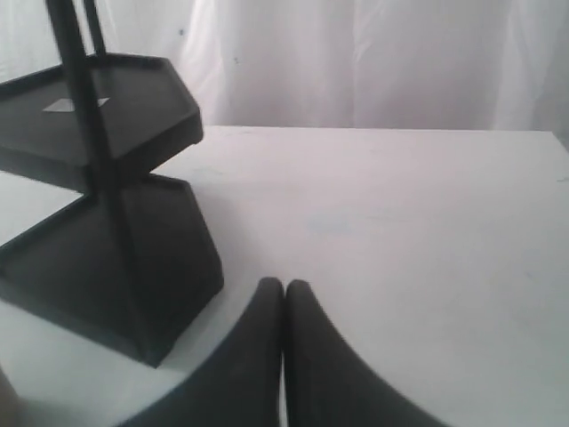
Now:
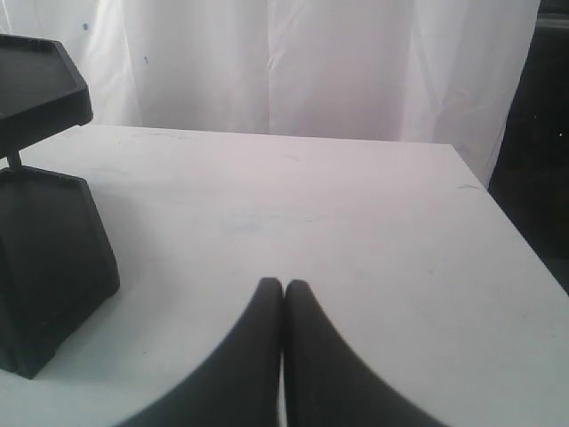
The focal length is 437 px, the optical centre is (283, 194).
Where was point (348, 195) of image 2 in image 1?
[439, 194]
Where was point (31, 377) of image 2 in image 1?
[156, 366]
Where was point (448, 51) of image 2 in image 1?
[552, 32]
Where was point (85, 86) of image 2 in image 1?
[197, 109]
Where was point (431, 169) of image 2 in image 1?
[532, 163]
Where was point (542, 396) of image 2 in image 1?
out of view
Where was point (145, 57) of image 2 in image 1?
[234, 58]
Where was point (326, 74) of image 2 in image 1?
[414, 64]
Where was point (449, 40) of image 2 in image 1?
[553, 21]
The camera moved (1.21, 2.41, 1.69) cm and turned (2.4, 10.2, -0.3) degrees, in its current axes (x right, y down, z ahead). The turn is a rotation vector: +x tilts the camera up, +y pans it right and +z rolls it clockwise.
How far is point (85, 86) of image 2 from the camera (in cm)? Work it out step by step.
Match in image 1: (197, 109)
Lens distortion: small
Corrected for the turn = (197, 109) rotated by (-2.4, -10.2, 0.3) degrees = (114, 123)
Parallax in y = 123 - 86 = 37 px
Pixels from centre = 123 - 194 = -71 px
Depth = (focal length * move down - pixels from centre * move ahead) / parallax = (437 * 2.41 - (-71) * 1.69) / 37 = (1053.17 - (-119.99)) / 37 = 1173.16 / 37 = 31.7 cm
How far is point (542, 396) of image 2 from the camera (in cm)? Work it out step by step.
Match in image 1: out of view, so can't triangulate
Estimated depth ≈ 31.4 cm
